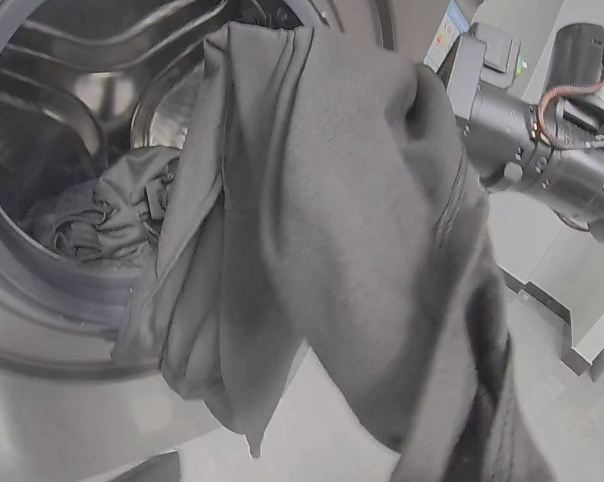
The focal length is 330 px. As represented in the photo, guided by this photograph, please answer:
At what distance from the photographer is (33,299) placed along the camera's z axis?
0.205 metres

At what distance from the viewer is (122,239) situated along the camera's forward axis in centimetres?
32.7

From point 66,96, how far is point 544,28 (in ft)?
8.733

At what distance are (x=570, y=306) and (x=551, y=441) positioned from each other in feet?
5.578

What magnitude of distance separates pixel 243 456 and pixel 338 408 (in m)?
0.259

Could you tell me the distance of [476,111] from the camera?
6.49 inches

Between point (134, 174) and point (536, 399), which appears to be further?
point (536, 399)

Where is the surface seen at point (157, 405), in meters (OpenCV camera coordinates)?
(-0.183, 0.203, 0.360)

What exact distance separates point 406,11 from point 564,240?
249.0 centimetres

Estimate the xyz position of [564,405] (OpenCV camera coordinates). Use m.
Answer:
(1.099, 0.649, 1.024)

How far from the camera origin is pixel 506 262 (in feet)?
7.114

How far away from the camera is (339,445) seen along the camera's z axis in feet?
1.916

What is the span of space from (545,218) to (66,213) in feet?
8.425

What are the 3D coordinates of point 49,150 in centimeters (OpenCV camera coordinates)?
(-36.0, -14.0, 40.1)

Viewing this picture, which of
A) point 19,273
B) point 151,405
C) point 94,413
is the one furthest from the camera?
point 151,405

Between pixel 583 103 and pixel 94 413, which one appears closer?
pixel 583 103

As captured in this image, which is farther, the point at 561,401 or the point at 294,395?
the point at 561,401

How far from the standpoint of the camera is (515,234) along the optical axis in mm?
2133

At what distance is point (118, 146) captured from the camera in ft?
1.469

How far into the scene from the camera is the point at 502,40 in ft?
0.573

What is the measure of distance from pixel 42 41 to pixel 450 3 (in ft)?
1.586

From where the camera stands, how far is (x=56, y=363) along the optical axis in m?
0.238

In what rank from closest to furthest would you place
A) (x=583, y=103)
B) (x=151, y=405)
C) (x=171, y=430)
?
(x=583, y=103) → (x=151, y=405) → (x=171, y=430)
